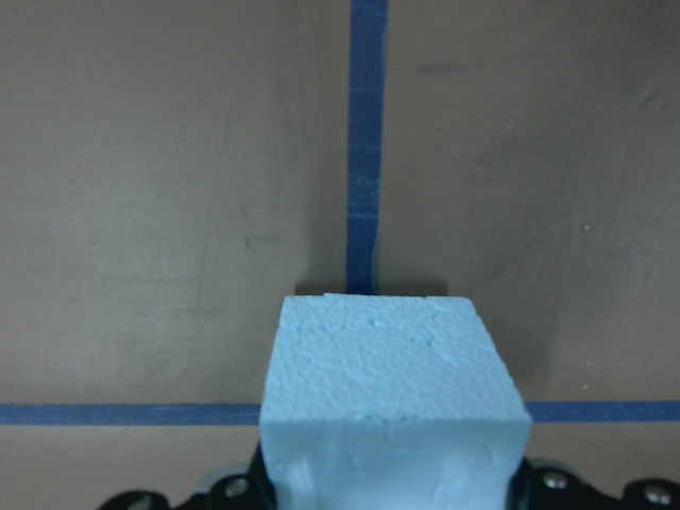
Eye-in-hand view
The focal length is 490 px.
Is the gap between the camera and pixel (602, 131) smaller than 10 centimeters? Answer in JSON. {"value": false}
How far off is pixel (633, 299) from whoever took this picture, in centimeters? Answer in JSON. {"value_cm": 16.4}
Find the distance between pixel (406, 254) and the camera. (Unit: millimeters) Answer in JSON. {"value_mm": 156}
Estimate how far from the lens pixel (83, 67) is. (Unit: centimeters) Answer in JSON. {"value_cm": 13.3}
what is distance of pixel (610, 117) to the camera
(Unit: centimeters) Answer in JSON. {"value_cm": 14.1}
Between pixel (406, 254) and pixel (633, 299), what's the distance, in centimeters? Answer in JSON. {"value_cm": 7.8}
